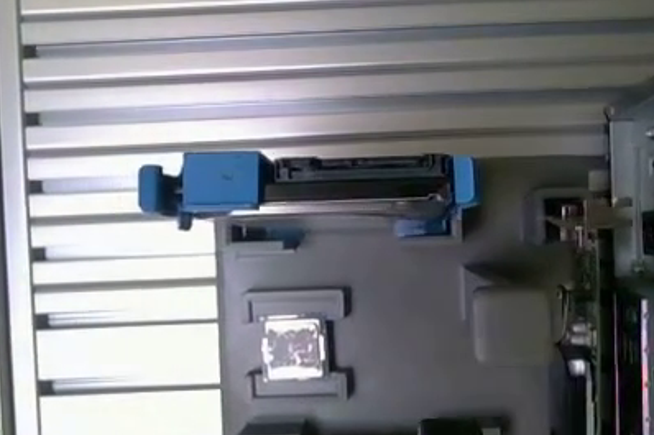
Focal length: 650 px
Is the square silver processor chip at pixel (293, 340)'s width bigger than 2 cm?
Yep.
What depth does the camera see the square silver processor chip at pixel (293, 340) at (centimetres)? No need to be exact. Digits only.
36
